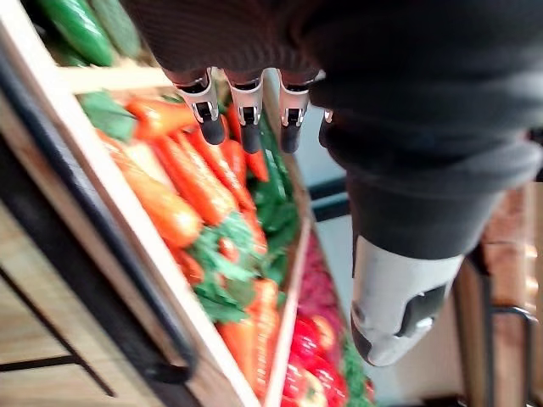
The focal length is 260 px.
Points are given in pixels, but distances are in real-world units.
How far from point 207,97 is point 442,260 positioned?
13.8 cm

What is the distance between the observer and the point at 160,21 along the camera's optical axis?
0.07m

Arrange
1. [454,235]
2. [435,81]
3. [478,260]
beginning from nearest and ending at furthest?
[435,81] < [454,235] < [478,260]

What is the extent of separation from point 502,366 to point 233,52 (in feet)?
2.76

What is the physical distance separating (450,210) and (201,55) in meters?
0.09

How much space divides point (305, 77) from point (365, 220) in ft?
0.21

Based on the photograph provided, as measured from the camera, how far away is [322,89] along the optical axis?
6.4cm

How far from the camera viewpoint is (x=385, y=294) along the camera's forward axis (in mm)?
89

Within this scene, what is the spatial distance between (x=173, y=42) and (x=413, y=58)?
6.9 cm

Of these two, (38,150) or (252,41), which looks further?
(38,150)

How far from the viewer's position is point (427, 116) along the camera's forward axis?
0.05m

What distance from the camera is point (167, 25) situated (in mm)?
71

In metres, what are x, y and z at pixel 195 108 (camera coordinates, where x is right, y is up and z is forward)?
(-0.048, 0.059, 0.148)

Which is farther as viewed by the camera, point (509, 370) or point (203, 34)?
point (509, 370)

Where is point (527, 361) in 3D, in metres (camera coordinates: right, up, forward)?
(0.553, -0.334, 0.553)

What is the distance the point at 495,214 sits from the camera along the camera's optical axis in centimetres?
44.8

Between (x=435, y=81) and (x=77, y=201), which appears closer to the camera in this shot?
(x=435, y=81)

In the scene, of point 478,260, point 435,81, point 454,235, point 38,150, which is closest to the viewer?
point 435,81

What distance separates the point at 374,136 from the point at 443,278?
0.05 m

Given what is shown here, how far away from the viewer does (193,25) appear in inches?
2.80

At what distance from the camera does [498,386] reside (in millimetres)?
611

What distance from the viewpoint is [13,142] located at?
6.70 inches

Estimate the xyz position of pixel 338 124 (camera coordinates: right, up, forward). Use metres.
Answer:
(0.016, 0.023, 0.068)
